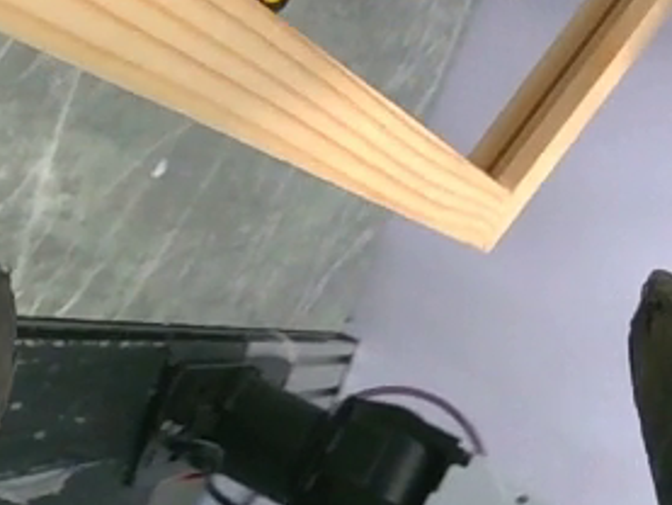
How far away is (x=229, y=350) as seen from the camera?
0.636m

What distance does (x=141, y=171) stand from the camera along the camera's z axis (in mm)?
456

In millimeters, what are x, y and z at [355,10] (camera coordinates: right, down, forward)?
(12, -143, 609)

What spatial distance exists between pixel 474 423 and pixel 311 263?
9.88 inches

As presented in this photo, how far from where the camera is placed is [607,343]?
2.865 feet

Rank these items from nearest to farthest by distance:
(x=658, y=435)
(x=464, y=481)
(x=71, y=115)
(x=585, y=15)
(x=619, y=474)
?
1. (x=658, y=435)
2. (x=585, y=15)
3. (x=71, y=115)
4. (x=464, y=481)
5. (x=619, y=474)

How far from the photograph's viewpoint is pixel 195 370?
580mm

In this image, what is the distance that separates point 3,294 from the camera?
14.4cm

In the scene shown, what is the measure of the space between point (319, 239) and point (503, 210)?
415 mm

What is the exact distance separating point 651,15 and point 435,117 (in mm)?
585

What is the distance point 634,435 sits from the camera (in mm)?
863

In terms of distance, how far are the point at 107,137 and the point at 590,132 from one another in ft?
1.851

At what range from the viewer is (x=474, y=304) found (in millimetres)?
906

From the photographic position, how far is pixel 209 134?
500mm

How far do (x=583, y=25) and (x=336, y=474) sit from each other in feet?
1.124

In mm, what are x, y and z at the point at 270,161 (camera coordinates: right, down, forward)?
(-36, -52, 588)

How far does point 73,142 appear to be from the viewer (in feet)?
1.309

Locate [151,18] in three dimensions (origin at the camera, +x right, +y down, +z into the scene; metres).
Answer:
(-0.029, -0.037, 0.162)

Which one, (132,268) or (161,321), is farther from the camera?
(161,321)

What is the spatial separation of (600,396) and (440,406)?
0.132 metres

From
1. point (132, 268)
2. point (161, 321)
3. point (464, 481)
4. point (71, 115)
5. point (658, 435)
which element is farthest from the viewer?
point (464, 481)

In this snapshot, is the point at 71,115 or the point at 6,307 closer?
the point at 6,307
